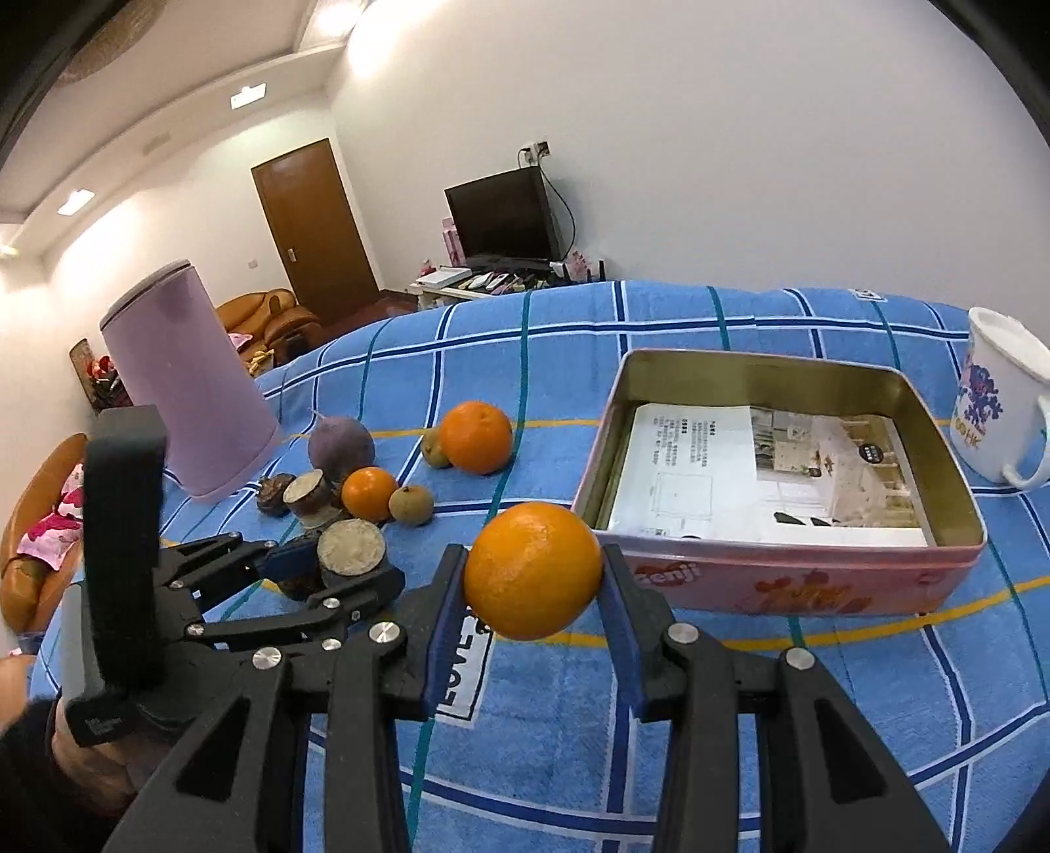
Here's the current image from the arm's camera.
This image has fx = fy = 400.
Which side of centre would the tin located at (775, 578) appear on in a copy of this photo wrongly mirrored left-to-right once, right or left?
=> left
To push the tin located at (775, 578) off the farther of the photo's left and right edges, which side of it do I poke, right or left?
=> right
